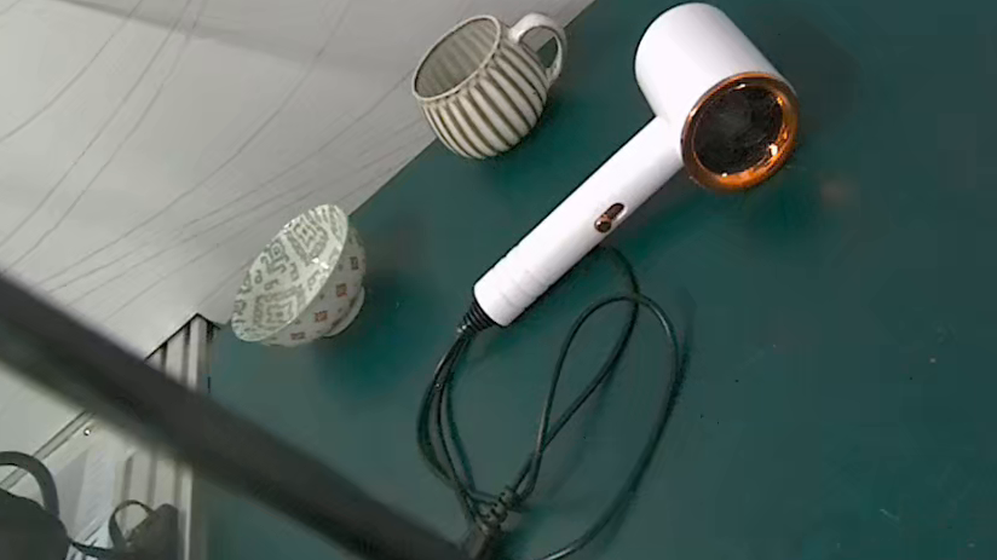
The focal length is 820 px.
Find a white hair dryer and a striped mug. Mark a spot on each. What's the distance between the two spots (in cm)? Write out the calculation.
White hair dryer: pixel (722, 133), depth: about 51.2 cm
Striped mug: pixel (480, 84), depth: about 64.3 cm
Difference in the image plane: about 18.1 cm
Depth difference = 64.3 - 51.2 = 13.1 cm
Straight-line distance = sqrt(difference in the image plane^2 + depth difference^2) = sqrt(18.1^2 + 13.1^2) = 22.3 cm
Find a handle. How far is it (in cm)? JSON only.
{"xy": [529, 23], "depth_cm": 66.6}
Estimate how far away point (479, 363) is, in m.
0.562
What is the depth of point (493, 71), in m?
0.645
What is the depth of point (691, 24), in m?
0.533
